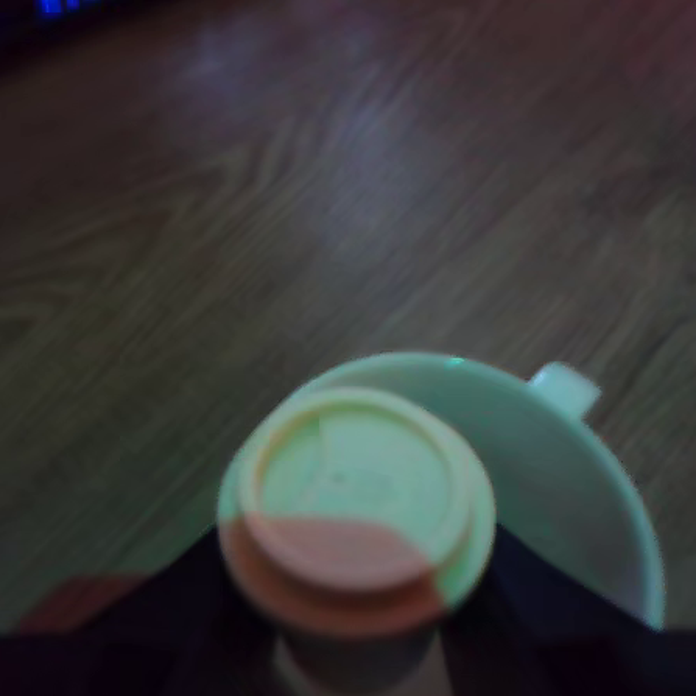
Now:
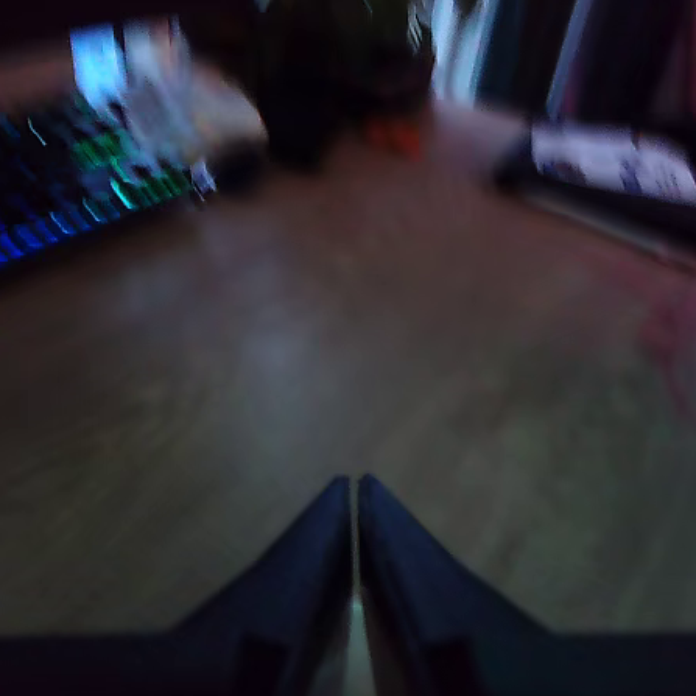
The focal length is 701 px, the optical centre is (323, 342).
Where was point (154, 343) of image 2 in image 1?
[232, 106]
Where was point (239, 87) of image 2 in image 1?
out of view
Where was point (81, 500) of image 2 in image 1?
[154, 267]
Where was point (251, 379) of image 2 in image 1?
[343, 148]
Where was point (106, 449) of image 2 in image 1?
[180, 216]
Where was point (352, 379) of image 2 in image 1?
[462, 151]
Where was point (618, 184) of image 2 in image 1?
out of view
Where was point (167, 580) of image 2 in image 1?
[248, 352]
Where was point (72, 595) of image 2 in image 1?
[145, 361]
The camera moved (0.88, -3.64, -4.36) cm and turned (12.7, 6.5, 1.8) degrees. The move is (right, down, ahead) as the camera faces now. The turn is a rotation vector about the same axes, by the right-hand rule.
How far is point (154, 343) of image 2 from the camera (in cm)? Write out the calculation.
Match in image 1: (232, 106)
Lens distortion: small
Corrected for the turn = (232, 106) rotated by (-12.7, -6.5, -1.8) degrees = (151, 271)
Disparity in y = 271 - 343 = -72 px
Pixels from centre = 271 - 342 = -71 px
Depth = (focal length × move down - pixels from centre × move ahead) / disparity = (701 × (-3.64) - (-71) × (-4.36)) / (-72) = (-2551.64 - 309.56) / (-72) = -2861.2 / (-72) = 39.7 cm
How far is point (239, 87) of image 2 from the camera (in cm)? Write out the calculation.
Match in image 1: out of view, so can't triangulate
Depth ≈ 61.2 cm
